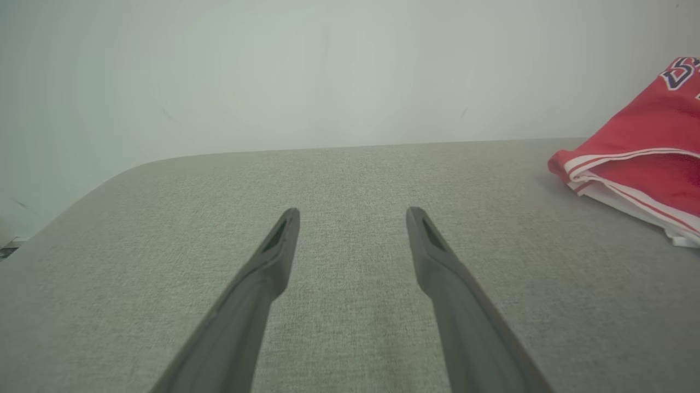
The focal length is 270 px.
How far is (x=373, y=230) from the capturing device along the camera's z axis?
0.221 metres

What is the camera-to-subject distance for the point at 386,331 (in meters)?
0.155

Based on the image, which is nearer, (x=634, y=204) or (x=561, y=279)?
(x=561, y=279)

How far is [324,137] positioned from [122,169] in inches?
17.66

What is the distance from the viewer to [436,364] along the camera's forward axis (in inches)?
5.51

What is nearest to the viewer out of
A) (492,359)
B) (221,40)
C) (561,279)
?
(492,359)

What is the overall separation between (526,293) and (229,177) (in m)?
0.313

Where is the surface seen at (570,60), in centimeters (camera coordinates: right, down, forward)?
(42.7, -28.8, 49.6)

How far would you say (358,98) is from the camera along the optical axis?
52.2 cm

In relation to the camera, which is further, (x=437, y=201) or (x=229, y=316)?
(x=437, y=201)

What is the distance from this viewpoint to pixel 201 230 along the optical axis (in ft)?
0.771

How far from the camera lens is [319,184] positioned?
0.937ft

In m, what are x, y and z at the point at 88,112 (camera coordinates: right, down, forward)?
(-0.520, -0.191, 0.502)

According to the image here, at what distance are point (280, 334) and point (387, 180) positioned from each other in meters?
0.187

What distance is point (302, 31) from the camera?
45.7 cm

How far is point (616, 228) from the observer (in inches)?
8.45

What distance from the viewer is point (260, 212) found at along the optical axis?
25.0 centimetres

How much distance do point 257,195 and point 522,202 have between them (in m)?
0.258

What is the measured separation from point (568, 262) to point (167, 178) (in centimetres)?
42.2

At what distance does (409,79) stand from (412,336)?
19.13 inches

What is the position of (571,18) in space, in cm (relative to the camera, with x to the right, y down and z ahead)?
(40.0, -34.5, 45.8)

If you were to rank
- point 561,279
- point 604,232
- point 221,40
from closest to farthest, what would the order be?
1. point 561,279
2. point 604,232
3. point 221,40

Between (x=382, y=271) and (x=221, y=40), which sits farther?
(x=221, y=40)
